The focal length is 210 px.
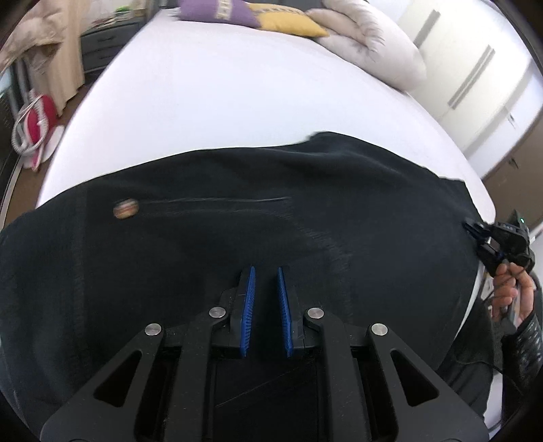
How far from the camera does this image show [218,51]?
0.378 m

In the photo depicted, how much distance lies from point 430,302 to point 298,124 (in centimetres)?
28.0

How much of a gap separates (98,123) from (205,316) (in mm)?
268

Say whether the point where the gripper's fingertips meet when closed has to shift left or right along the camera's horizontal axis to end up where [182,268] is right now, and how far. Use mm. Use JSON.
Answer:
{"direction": "left", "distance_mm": 46}

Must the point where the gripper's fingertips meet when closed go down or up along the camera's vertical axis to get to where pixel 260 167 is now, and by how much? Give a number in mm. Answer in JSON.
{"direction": "up", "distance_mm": 76}

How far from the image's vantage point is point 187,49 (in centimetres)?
35.0

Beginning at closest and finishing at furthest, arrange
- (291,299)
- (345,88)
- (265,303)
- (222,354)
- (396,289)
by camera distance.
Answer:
1. (222,354)
2. (291,299)
3. (265,303)
4. (396,289)
5. (345,88)

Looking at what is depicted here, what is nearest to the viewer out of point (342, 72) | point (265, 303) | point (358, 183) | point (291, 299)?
point (291, 299)

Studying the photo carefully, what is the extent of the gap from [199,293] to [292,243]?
0.221 ft

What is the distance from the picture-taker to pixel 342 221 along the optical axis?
0.166m

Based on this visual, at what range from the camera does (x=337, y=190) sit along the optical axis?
0.179m

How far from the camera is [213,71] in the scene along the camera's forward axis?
0.303 metres

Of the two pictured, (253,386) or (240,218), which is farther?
(240,218)

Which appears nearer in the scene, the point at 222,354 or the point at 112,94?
the point at 222,354

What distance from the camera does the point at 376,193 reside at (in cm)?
19.7

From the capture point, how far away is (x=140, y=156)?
0.173m

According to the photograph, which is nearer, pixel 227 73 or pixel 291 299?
pixel 291 299

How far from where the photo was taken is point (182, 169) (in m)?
0.136

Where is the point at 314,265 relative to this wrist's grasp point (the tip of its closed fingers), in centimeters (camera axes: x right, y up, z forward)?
(3.1, 0.5, 0.7)

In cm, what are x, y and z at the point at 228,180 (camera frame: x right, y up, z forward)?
(-2.8, 2.8, 14.6)

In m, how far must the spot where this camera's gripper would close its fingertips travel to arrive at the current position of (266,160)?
0.088

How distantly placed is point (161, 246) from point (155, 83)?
29.1cm

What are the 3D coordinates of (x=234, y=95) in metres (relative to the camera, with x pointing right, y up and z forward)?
(-0.050, 0.185, 0.272)

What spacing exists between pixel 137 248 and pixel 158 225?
0.063 feet

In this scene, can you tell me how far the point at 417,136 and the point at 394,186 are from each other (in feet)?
1.603

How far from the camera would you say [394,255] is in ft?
0.556

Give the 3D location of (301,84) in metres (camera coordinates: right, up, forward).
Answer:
(0.070, 0.287, 0.377)
